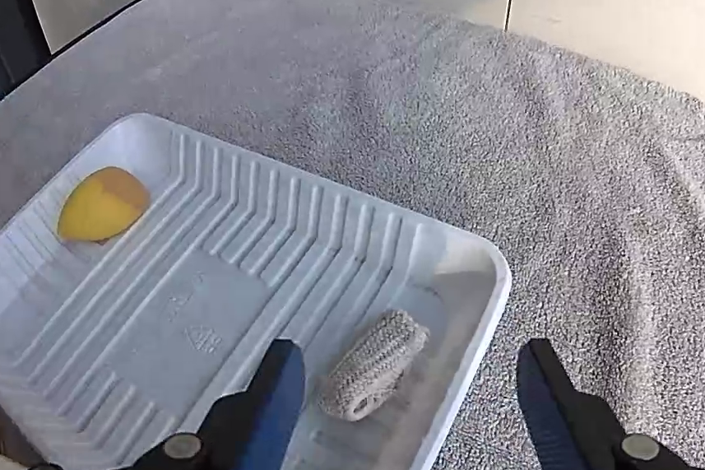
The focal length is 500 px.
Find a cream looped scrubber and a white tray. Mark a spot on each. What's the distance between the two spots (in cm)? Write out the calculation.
Cream looped scrubber: pixel (363, 380), depth ≈ 19.8 cm
White tray: pixel (107, 347), depth ≈ 22.5 cm
Difference in the image plane ≈ 14.0 cm
Depth difference = 22.5 - 19.8 = 2.7 cm
Total distance = √(difference in the image plane² + depth difference²) = √(14.0² + 2.7²) = 14.3 cm
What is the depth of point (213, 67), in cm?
39.7
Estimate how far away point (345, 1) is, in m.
0.482
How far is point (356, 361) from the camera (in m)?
0.205
